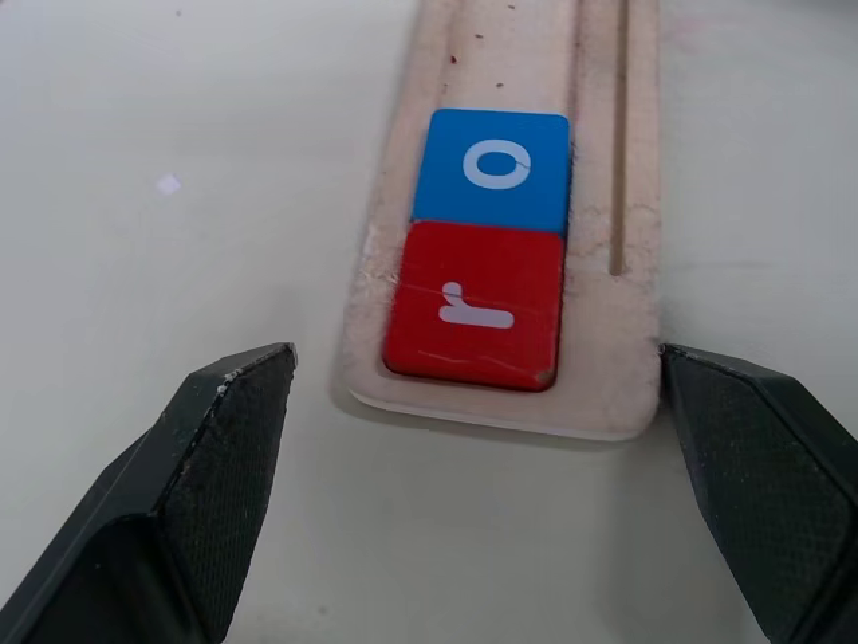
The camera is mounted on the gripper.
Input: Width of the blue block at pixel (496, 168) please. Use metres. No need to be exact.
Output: Approx. 0.03 metres
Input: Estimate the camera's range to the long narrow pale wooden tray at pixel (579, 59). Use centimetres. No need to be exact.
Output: Approx. 13 centimetres
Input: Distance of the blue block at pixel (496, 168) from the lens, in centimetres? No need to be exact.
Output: Approx. 11 centimetres
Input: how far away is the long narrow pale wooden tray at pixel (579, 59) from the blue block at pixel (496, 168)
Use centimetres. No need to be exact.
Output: Approx. 4 centimetres
